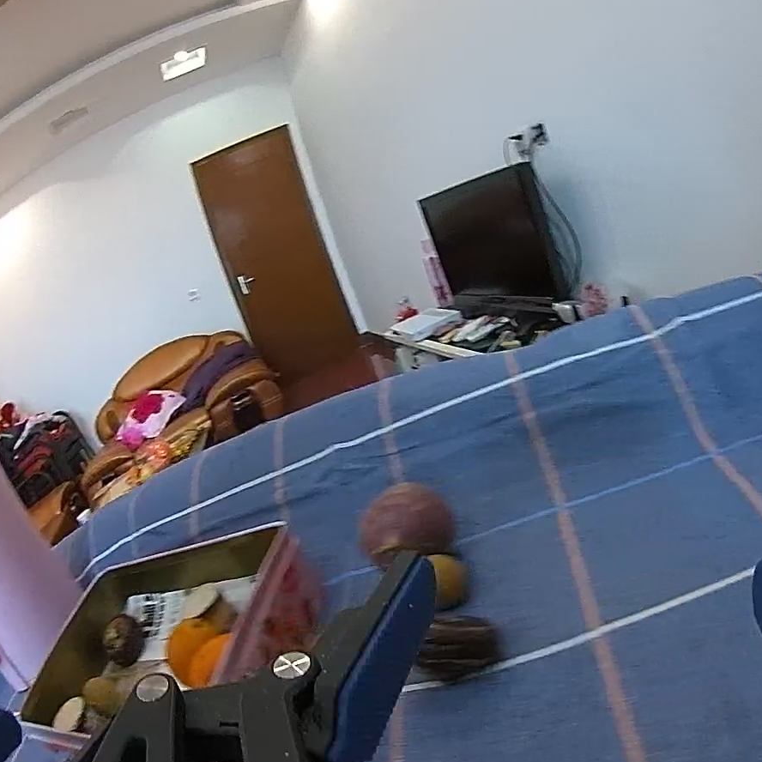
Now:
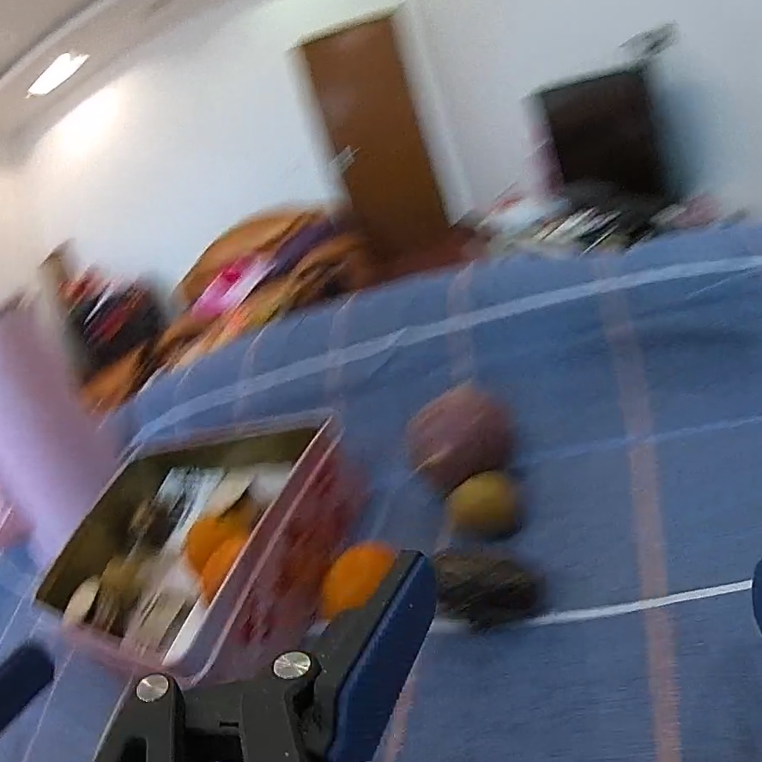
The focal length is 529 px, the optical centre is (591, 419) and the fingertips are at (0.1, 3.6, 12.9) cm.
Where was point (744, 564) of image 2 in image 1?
[672, 586]
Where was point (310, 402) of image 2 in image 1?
[261, 515]
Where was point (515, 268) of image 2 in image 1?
[429, 371]
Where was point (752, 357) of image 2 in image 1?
[656, 418]
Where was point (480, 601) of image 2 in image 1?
[448, 658]
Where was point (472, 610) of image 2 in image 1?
[441, 666]
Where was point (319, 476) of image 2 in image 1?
[285, 574]
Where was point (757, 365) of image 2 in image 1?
[661, 424]
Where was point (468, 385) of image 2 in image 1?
[405, 481]
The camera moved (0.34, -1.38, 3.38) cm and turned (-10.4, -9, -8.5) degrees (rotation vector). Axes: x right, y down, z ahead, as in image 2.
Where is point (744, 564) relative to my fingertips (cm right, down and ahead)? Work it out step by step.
In image 1: (672, 586)
Lens distortion: small
With the camera's turn undone = (672, 586) rotated by (10.4, 9, 8.5) degrees = (736, 505)
Shift in y = 505 - 564 = -59 px
Pixels from centre = 505 - 419 = 86 px
Depth = (focal length * move down - pixels from centre * move ahead) / shift = (529 * (-1.38) - 86 * 3.38) / (-59) = (-730.02 - 290.68) / (-59) = -1020.7 / (-59) = 17.3 cm
Right of the camera: about 5.3 cm
Down from the camera: about 5.0 cm
Offset = (right, down, depth) - fingertips = (5.3, 5.0, 17.3) - (0.1, 3.6, 12.9) = (5.2, 1.4, 4.4) cm
Would the fingertips close on that exact spot? no
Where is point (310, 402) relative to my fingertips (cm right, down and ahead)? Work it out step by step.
In image 1: (261, 515)
Lens distortion: too large to triangulate
Depth by eye: about 30.2 cm
Right of the camera: about -17.9 cm
Down from the camera: about -1.0 cm
Offset = (right, down, depth) - fingertips = (-17.9, -1.0, 30.2) - (0.1, 3.6, 12.9) = (-18.0, -4.6, 17.3) cm
Would the fingertips close on that exact spot? no
